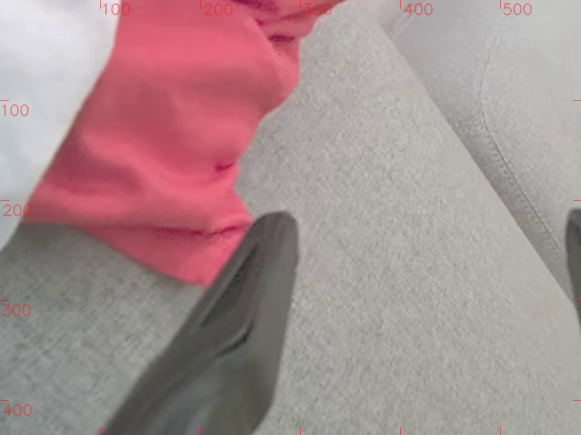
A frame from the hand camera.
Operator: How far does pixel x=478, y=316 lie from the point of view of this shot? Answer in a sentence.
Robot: The distance between the lens and pixel x=478, y=316 is 31.1 centimetres.
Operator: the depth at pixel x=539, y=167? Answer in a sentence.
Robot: The picture puts pixel x=539, y=167 at a depth of 62.8 centimetres.
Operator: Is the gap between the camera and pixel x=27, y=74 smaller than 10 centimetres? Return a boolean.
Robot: False
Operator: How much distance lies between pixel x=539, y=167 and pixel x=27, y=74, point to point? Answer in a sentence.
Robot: A straight line from pixel x=539, y=167 to pixel x=27, y=74 would be 57.7 centimetres long.
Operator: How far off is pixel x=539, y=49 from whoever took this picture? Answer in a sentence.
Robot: From the look of it, pixel x=539, y=49 is 80.5 centimetres from the camera.
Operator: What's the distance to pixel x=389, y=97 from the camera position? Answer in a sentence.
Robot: The camera's distance to pixel x=389, y=97 comes out to 34.9 centimetres.
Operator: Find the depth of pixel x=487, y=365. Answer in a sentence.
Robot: Measured from the camera, pixel x=487, y=365 is 29.8 centimetres away.
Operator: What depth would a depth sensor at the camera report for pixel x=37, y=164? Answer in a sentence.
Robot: The estimated depth of pixel x=37, y=164 from the camera is 13.2 centimetres.
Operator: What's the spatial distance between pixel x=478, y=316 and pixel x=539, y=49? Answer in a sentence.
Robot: The 3D distance between pixel x=478, y=316 and pixel x=539, y=49 comes to 59.9 centimetres.
